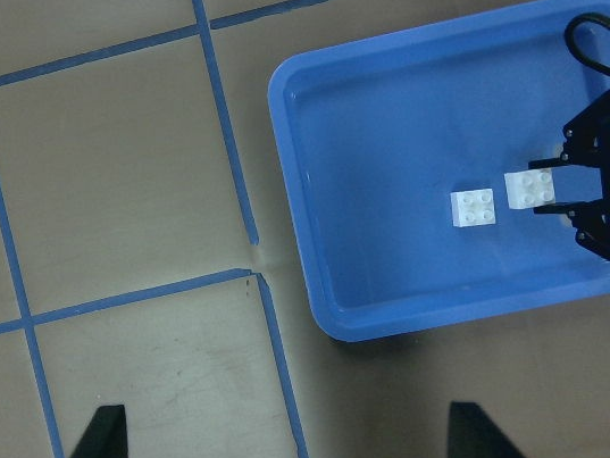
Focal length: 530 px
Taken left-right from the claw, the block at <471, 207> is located 7 in right.
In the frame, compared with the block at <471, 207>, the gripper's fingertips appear lower.
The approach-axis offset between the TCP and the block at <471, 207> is 13 in.
